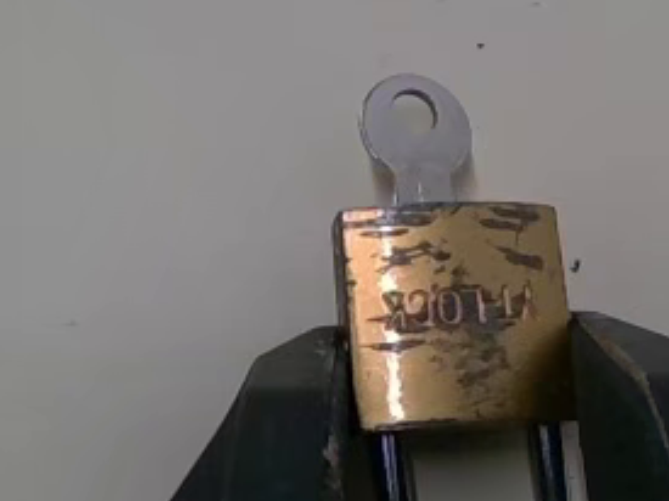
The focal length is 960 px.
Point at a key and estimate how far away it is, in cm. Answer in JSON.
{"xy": [414, 134], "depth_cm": 11.1}
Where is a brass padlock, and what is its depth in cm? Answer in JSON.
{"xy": [458, 319], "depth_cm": 9.9}
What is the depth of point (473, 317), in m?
0.100
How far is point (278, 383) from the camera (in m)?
0.081
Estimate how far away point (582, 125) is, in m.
0.118
